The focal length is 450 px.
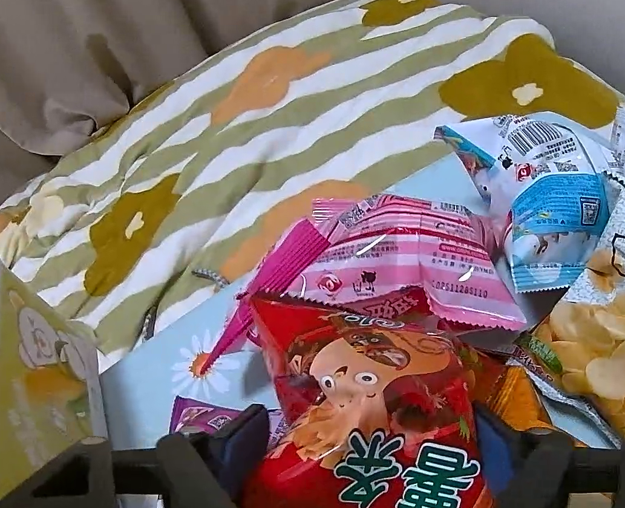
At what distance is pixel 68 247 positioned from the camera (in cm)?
83.9

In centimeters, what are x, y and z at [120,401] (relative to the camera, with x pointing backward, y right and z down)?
(-30.1, -14.6, 10.4)

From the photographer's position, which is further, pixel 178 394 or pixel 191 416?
pixel 178 394

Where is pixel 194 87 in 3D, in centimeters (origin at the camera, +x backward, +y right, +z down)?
(-99.7, -28.5, -39.8)

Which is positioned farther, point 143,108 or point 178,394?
point 143,108

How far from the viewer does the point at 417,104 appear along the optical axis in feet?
2.293

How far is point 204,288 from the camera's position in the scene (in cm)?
61.9

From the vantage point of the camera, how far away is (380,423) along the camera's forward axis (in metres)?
0.114

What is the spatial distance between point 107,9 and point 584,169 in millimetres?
1243

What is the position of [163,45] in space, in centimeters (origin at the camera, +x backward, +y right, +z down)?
(-117.5, -44.7, -61.6)

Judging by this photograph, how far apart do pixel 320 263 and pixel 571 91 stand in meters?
0.597

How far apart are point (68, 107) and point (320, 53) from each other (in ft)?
2.462

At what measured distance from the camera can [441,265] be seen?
19.5 cm

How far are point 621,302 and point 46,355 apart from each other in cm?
32.5

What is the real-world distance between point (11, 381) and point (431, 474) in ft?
0.729

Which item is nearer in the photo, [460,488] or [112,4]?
[460,488]

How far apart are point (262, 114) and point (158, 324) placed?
1.433 ft

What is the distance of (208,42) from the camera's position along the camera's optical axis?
1287 mm

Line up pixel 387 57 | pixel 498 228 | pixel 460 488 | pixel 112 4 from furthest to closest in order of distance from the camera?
pixel 112 4, pixel 387 57, pixel 498 228, pixel 460 488

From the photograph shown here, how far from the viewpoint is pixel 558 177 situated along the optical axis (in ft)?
0.636

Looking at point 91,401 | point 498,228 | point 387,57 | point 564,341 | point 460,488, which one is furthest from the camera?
point 387,57

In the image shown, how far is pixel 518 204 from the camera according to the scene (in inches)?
8.02

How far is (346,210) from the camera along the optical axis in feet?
0.773
